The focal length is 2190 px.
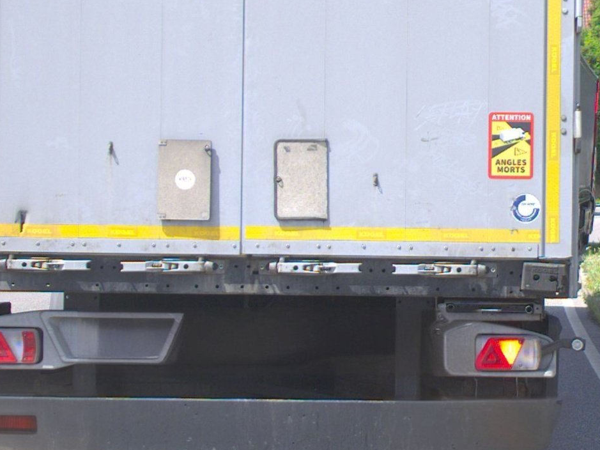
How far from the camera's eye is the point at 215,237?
826 cm

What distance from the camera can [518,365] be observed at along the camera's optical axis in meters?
8.32

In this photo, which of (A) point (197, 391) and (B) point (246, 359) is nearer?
(B) point (246, 359)

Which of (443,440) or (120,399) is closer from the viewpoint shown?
(443,440)

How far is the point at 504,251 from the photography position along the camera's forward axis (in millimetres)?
8180

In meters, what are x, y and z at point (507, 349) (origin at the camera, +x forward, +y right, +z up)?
(8.38, 0.80, -0.47)

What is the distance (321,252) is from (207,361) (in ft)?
2.05

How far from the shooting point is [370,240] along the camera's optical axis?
8.22 m

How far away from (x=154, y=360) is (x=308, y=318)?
213 inches

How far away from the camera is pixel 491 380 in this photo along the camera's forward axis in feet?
27.4

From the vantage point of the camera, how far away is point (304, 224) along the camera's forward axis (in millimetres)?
8549

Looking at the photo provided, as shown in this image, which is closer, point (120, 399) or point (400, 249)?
point (400, 249)

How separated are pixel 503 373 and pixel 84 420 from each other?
1.63m

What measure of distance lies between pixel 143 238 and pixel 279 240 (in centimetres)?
52

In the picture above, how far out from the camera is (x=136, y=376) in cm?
910

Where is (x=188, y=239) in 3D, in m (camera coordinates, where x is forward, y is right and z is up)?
(8.29, -0.42, -0.05)

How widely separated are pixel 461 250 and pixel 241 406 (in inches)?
69.7

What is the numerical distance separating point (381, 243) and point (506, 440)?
2.94ft

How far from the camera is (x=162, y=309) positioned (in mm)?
10196

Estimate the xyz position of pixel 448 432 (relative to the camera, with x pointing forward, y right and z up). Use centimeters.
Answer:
(835, 57, -79)

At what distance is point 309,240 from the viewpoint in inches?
324
